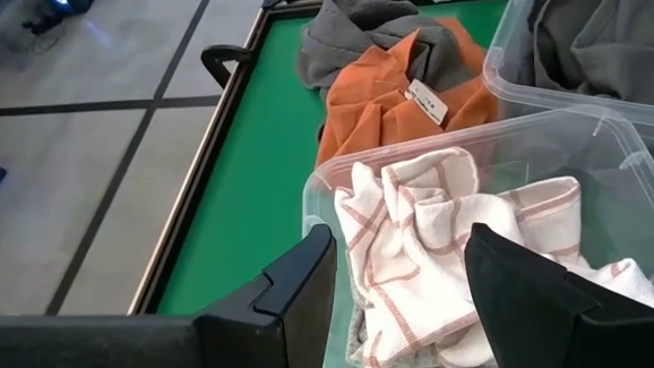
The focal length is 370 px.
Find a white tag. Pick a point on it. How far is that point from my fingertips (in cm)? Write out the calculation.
Where the fingertips would meet: at (399, 243), depth ≈ 11.0 cm
White tag: at (428, 101), depth ≈ 39.4 cm
Ahead = object depth - fingertip depth = 39.4 - 11.0 = 28.4 cm
Right of the fingertips ≈ 5.7 cm
Down from the fingertips ≈ -10.3 cm
Straight-line distance = √(ahead² + right² + down²) = √(28.4² + 5.7² + (-10.3)²) = 30.7 cm
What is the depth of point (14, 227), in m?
1.831
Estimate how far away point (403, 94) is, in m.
0.385
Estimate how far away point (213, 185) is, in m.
0.527
